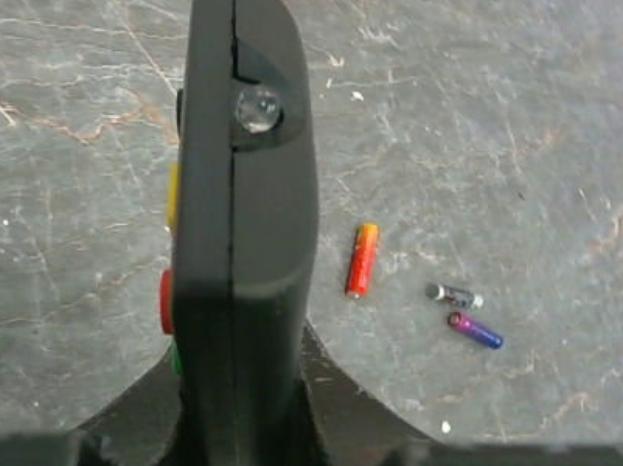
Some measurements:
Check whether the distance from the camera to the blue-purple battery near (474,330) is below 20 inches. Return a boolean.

True

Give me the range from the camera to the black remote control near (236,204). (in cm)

5.7 centimeters

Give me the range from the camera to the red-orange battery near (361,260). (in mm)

332 millimeters

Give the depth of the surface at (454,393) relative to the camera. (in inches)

14.3 inches

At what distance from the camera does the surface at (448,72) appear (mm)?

456 millimeters

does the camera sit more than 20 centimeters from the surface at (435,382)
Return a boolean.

True

